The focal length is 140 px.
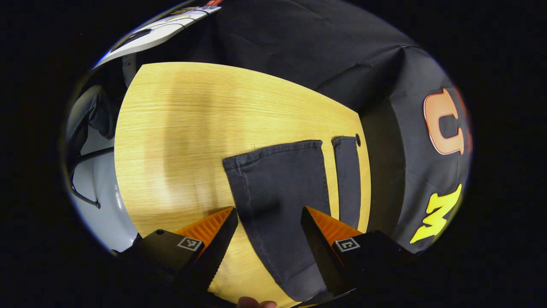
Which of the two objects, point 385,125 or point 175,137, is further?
point 385,125

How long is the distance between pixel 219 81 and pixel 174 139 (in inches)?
4.19

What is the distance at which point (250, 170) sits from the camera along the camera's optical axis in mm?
165

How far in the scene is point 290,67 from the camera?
1.666ft

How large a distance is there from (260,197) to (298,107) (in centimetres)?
19.3

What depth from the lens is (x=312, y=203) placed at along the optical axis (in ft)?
0.752

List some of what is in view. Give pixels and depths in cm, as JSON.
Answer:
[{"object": "table", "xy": [180, 128], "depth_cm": 11.9}]

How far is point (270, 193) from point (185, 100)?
173mm

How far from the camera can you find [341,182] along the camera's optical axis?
31.2cm

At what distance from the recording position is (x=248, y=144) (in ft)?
0.553

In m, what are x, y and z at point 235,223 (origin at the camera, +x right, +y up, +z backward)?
(-0.042, -0.084, -0.131)

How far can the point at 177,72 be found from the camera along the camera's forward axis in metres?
0.113

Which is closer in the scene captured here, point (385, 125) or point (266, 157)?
point (266, 157)

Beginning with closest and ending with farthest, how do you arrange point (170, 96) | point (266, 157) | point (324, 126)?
point (170, 96)
point (266, 157)
point (324, 126)

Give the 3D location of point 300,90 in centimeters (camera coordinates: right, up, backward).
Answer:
(5.8, 16.1, -25.7)

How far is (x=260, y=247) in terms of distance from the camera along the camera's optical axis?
0.505ft

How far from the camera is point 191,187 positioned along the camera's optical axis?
0.120 metres

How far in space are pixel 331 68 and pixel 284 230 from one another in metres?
0.715
